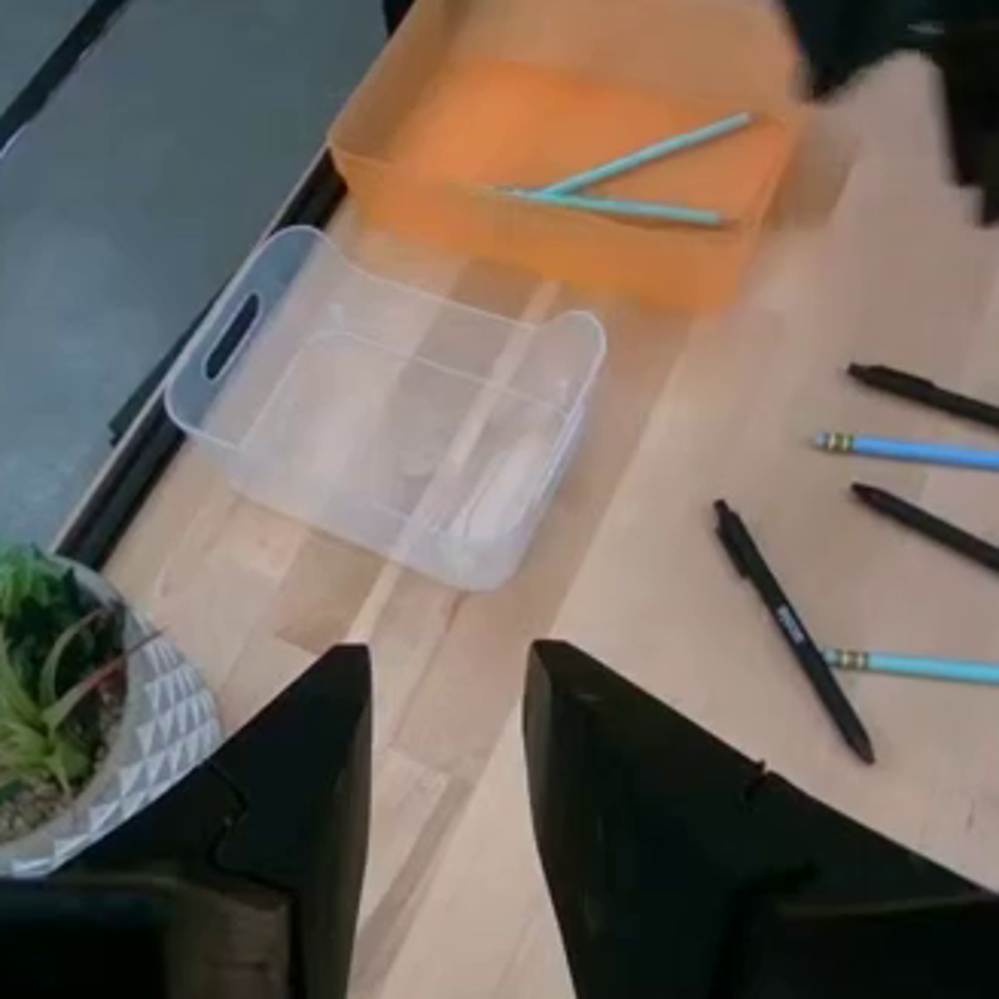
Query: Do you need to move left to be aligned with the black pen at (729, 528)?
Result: no
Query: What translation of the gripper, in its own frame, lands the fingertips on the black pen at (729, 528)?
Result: 0.179 m to the right / 0.120 m down / 0.376 m forward
